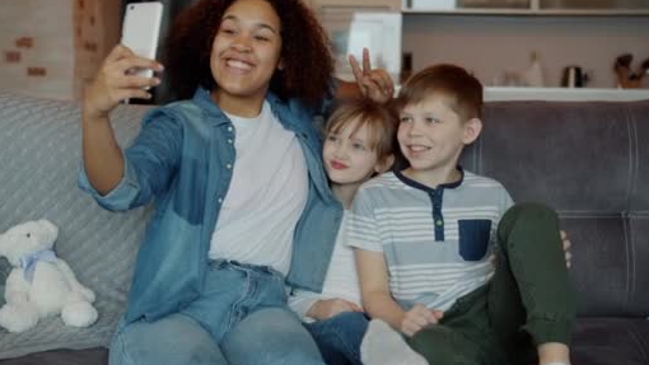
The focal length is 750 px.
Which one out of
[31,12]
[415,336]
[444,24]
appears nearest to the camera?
[415,336]

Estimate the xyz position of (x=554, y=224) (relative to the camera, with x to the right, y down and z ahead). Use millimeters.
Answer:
(422, 77, 1401)

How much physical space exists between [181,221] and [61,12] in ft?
9.74

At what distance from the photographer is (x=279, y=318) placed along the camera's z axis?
1.41 meters

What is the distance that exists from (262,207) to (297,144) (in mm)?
198

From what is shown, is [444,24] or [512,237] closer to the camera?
[512,237]

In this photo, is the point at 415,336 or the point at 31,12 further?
the point at 31,12

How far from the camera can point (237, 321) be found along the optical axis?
4.71ft

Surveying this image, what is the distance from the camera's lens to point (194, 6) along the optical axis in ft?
5.83

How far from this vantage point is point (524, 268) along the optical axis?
1.35m

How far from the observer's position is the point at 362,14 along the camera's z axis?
4498mm

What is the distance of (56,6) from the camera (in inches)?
158

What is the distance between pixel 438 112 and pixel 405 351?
0.58m

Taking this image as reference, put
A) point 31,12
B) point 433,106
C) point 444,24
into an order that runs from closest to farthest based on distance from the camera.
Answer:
point 433,106
point 31,12
point 444,24

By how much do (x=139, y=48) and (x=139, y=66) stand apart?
6 cm

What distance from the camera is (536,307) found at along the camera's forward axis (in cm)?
131

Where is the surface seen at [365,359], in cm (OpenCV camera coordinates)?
(7, 30, 128)

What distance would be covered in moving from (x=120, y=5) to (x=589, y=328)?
3.71 metres

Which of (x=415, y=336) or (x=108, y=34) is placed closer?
(x=415, y=336)

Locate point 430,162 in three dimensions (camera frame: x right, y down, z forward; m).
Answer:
(0.23, -0.04, 1.61)

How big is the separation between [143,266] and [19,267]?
0.32m

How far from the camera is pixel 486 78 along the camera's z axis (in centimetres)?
482

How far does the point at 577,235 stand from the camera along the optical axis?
174 cm
